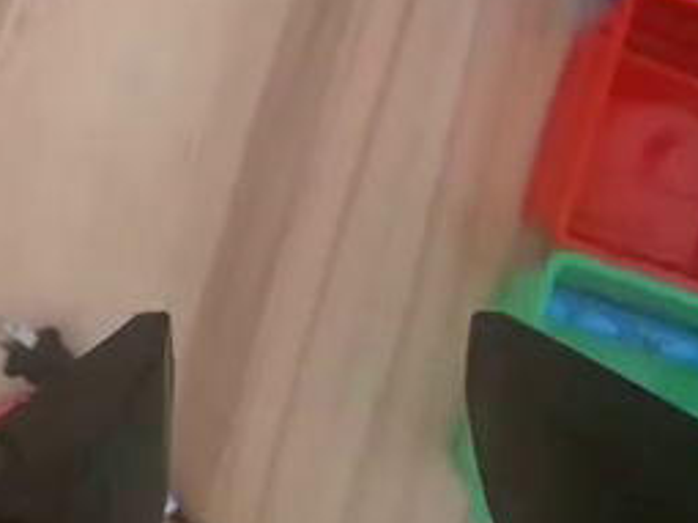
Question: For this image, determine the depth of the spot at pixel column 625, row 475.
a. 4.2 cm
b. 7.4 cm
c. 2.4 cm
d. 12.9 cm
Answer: b. 7.4 cm

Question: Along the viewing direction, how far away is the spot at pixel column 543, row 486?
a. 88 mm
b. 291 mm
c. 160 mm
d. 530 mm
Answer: a. 88 mm

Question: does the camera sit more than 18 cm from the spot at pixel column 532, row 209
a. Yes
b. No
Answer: a. Yes

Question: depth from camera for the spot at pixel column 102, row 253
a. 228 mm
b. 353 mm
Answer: b. 353 mm

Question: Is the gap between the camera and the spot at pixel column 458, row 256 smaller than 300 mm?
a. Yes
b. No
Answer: b. No

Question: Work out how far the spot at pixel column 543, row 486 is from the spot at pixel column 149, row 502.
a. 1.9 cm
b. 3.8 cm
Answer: b. 3.8 cm

